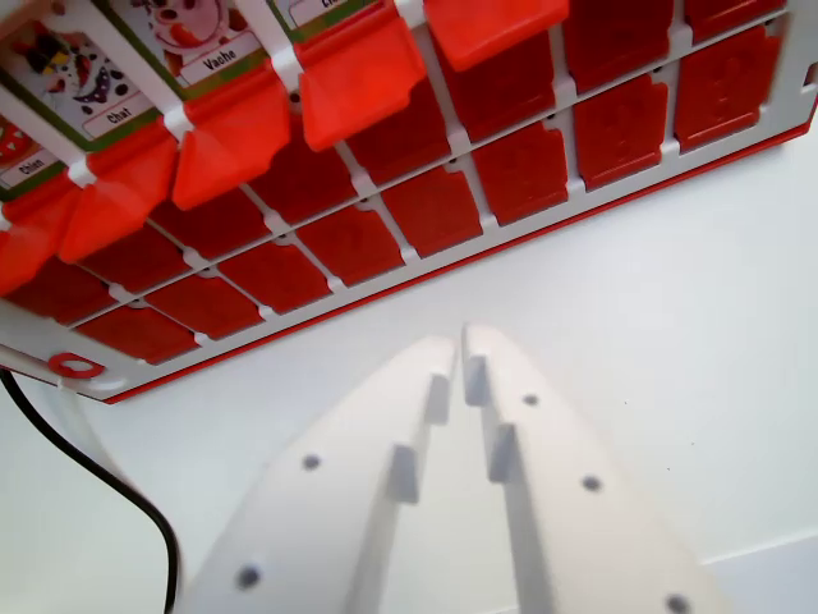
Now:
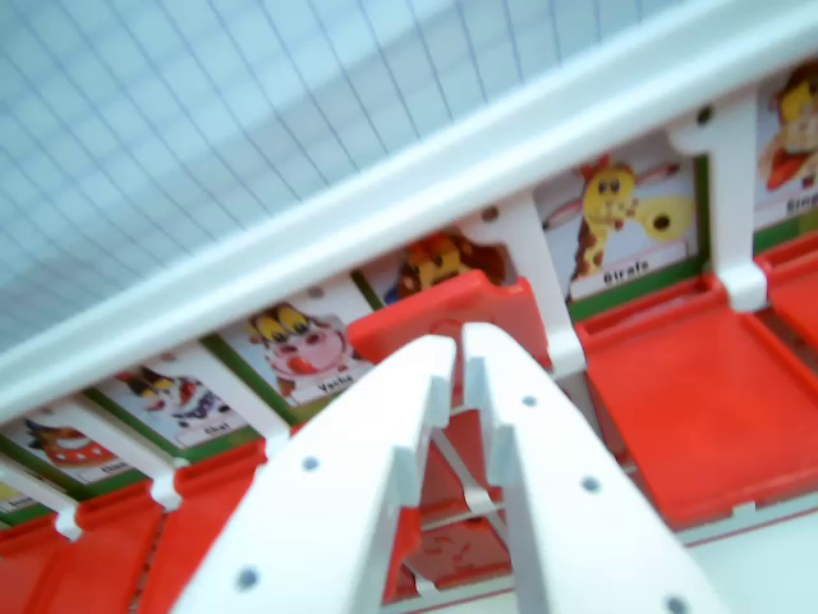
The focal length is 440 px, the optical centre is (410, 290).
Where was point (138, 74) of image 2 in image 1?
out of view
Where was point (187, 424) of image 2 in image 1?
[90, 109]
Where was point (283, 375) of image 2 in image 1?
[168, 47]
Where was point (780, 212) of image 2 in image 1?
out of view
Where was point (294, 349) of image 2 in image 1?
[174, 15]
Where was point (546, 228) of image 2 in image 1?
out of view
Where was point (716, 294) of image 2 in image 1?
out of view
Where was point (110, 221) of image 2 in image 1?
out of view
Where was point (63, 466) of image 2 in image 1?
out of view
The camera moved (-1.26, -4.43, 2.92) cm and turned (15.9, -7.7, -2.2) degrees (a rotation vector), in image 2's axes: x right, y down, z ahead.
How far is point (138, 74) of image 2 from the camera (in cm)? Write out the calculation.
Same point in image 1: out of view, so can't triangulate
Depth by eye ≈ 5.3 cm
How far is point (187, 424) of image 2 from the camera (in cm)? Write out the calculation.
Same point in image 1: (90, 109)
Lens distortion: small
Corrected for the turn = (90, 109) rotated by (-15.9, 7.7, 2.2) degrees = (195, 239)
Parallax in y = 239 − 424 = -185 px
Pixels from centre = 239 − 290 = -51 px
Depth = (focal length × move down − pixels from centre × move ahead) ÷ parallax = (440 × (-4.43) − (-51) × 2.92) ÷ (-185) = (-1949.2 − (-148.92)) ÷ (-185) = -1800.28 ÷ (-185) = 9.7 cm
